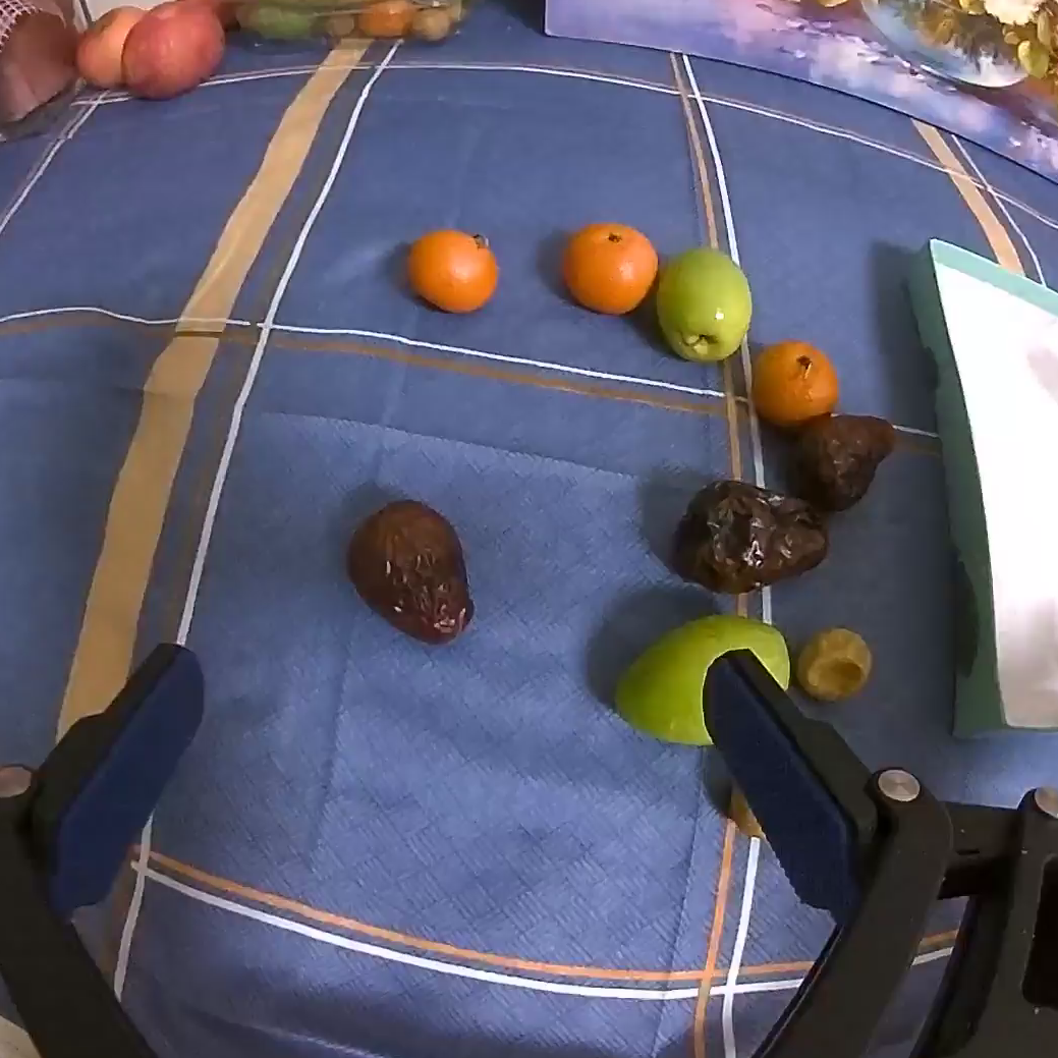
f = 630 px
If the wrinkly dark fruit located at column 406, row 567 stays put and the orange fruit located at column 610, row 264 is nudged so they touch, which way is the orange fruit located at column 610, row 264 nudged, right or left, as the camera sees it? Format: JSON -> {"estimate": "left"}
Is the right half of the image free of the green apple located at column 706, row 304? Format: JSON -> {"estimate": "no"}
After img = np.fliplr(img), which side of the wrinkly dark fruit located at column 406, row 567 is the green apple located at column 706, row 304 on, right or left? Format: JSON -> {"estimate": "left"}
